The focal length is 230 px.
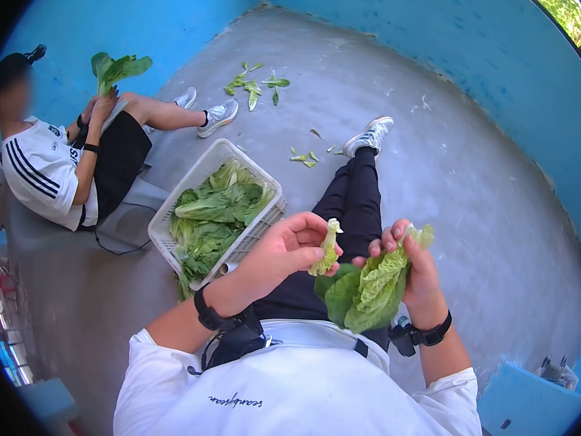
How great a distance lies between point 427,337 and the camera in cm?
27.2

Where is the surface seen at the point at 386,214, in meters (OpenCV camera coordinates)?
(0.478, -0.017, 1.051)

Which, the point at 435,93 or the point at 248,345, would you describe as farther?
the point at 435,93

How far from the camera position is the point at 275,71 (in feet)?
3.93

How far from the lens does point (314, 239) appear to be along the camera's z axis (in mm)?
298

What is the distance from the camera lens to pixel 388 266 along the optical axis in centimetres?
25.2

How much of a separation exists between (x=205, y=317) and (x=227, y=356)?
0.510 feet

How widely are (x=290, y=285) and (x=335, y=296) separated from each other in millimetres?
198

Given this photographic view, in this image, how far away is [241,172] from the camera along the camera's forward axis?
944mm

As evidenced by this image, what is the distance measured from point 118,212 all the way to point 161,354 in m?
0.79

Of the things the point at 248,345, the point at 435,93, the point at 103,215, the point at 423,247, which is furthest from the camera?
the point at 435,93

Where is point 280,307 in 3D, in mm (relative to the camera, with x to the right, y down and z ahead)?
(-24, 203, 484)

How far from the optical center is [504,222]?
99.3 centimetres

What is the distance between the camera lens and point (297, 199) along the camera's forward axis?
1.09 m

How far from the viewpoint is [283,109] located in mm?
1168

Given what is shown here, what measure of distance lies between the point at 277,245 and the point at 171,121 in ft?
2.88

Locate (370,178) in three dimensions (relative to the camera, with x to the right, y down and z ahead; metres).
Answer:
(0.306, -0.151, 0.807)

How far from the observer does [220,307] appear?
27.7 cm

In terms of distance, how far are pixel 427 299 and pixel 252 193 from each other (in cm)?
74.9

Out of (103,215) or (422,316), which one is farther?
(103,215)

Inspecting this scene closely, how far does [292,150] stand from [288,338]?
3.075 ft

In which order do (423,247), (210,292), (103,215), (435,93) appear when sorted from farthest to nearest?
(435,93)
(103,215)
(210,292)
(423,247)

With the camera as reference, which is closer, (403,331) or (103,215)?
(403,331)
